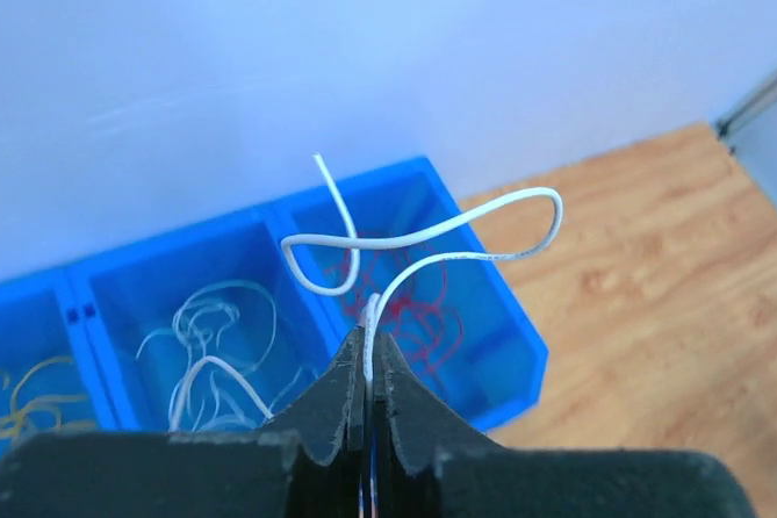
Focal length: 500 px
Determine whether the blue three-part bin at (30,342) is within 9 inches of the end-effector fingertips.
nope
